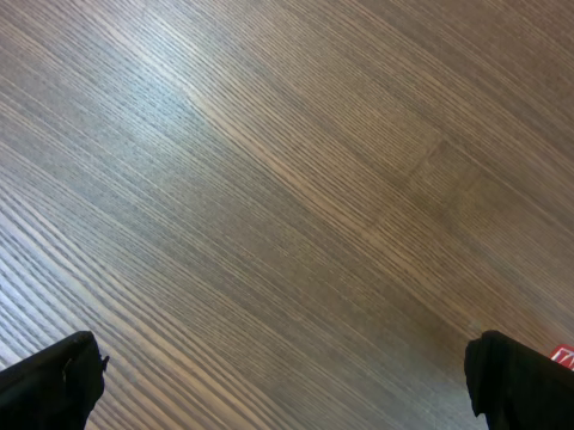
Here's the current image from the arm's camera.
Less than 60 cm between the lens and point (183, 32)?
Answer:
Yes.
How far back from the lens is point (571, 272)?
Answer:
About 28.5 cm.
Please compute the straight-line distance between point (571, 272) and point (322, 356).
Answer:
About 19.7 cm.
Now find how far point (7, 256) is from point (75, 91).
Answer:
About 12.1 cm.
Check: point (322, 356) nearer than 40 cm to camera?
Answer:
Yes.
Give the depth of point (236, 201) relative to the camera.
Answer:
About 27.3 cm.
